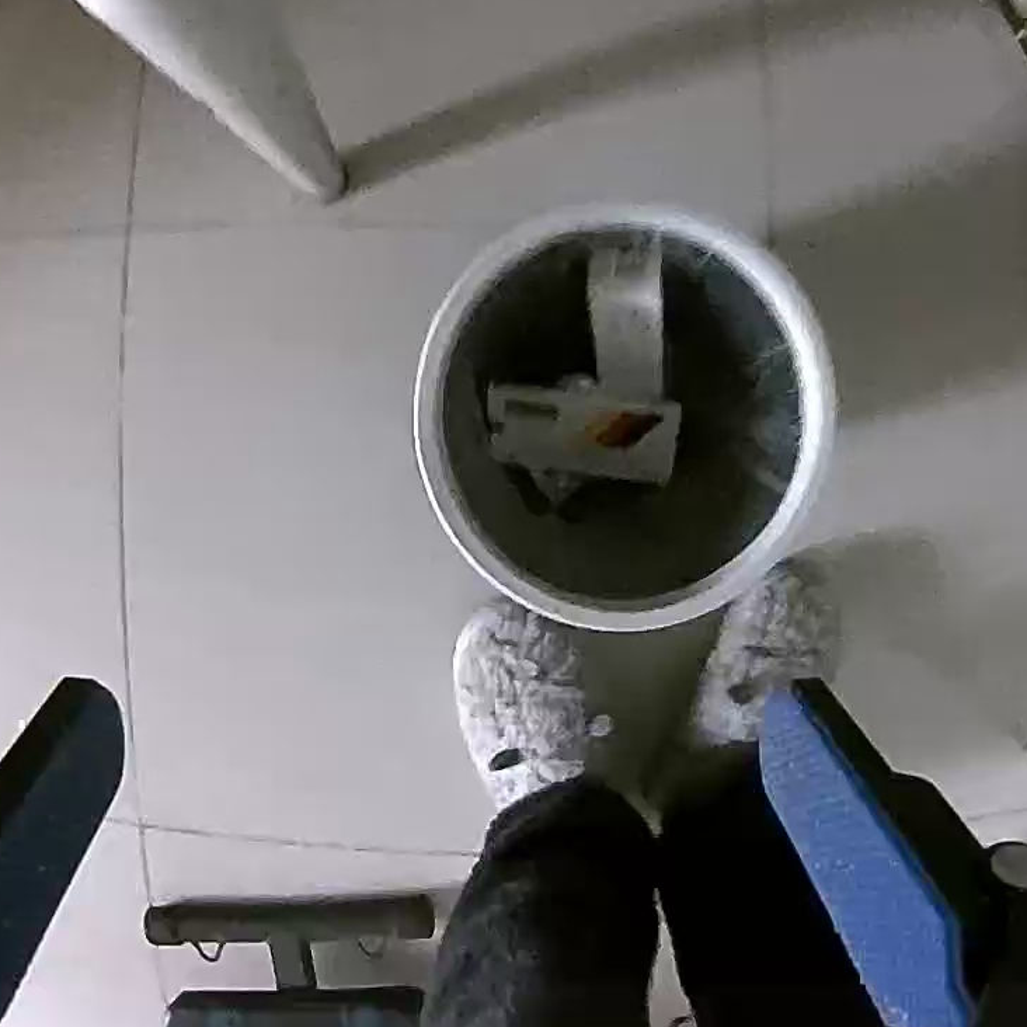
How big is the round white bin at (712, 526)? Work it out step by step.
Physical span ≈ 25.1 cm
Edge pixels: (624, 205), (624, 630)
Span in pixels = 630 - 205 = 425 px
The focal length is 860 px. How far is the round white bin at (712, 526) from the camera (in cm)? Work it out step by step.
Depth = focal length * physical span / span in pixels = 860 * 25.1 / 425 = 50.8 cm
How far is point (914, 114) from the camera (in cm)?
72.5
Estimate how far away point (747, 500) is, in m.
0.54
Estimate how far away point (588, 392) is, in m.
0.63
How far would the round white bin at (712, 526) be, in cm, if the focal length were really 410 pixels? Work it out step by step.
Depth = focal length * physical span / span in pixels = 410 * 25.1 / 425 = 24.2 cm
